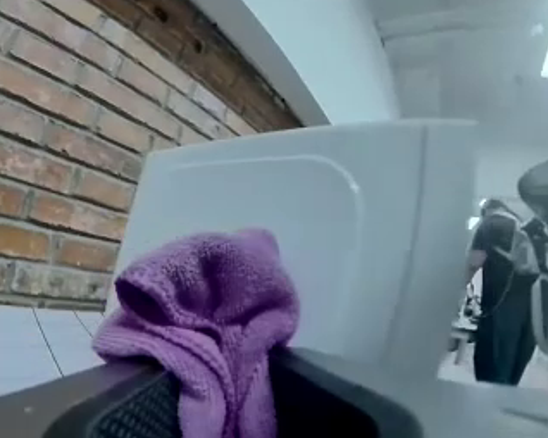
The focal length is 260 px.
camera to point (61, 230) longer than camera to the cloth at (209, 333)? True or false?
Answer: true
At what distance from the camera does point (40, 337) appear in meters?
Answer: Its depth is about 0.229 m.
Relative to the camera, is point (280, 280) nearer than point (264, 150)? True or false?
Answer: true
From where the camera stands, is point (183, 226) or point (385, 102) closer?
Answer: I'd say point (183, 226).
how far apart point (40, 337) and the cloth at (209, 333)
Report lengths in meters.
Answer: It comes to 0.322 m.
